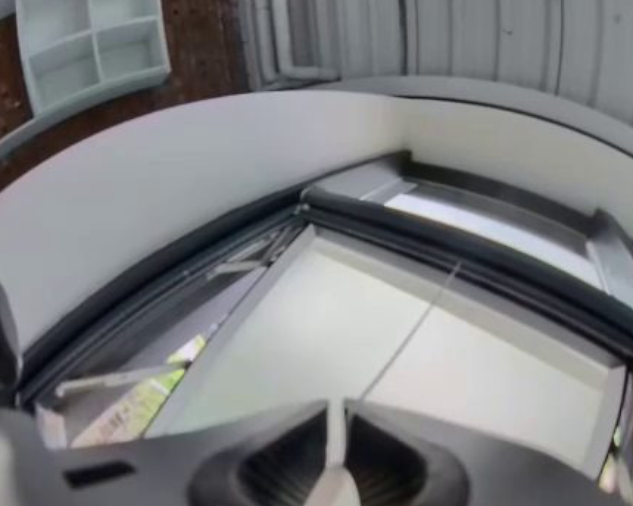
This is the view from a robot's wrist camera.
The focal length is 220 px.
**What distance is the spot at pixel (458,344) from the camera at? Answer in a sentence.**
The estimated depth of the spot at pixel (458,344) from the camera is 13.5 inches.

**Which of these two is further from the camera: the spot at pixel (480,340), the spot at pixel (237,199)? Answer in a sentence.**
Of the spot at pixel (480,340) and the spot at pixel (237,199), the more distant from the viewpoint is the spot at pixel (237,199).

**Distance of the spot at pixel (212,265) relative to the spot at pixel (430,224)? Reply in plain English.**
Straight-line distance, the spot at pixel (430,224) to the spot at pixel (212,265): 17.3 inches.

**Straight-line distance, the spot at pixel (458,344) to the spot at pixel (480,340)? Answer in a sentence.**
Going straight from the spot at pixel (458,344) to the spot at pixel (480,340) covers 1.8 inches.

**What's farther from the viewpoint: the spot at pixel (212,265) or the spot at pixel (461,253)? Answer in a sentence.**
Of the pair the spot at pixel (212,265) and the spot at pixel (461,253), the one farther out is the spot at pixel (212,265).

